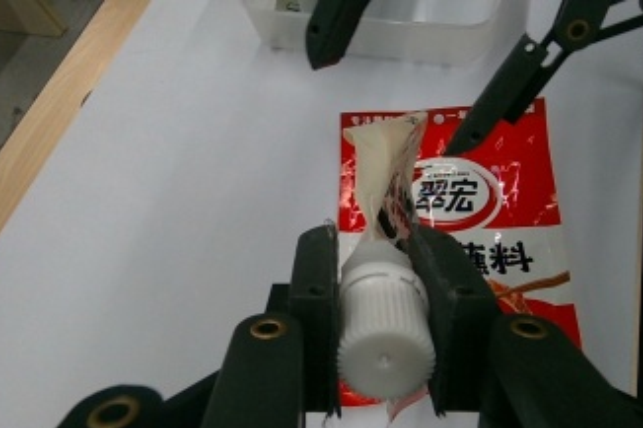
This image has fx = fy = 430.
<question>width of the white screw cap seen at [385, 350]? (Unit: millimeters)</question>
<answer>About 16 millimeters.</answer>
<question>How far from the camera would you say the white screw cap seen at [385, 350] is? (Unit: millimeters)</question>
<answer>About 80 millimeters.</answer>
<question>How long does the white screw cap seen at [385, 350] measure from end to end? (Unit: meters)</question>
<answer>About 0.034 meters.</answer>
